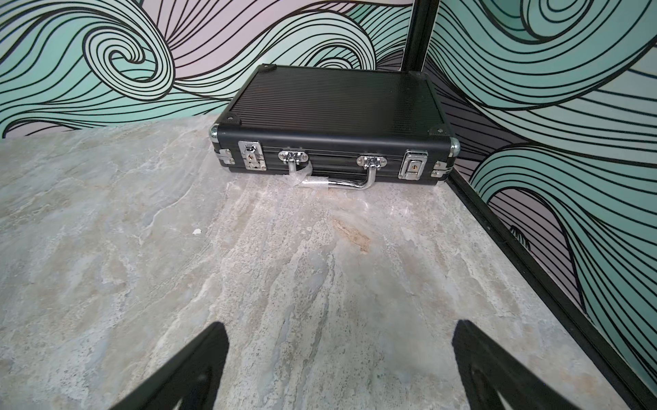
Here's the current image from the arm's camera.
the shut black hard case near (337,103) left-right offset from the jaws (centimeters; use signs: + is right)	+0.5
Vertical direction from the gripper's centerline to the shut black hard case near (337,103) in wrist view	up
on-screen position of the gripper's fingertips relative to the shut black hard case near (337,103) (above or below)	below
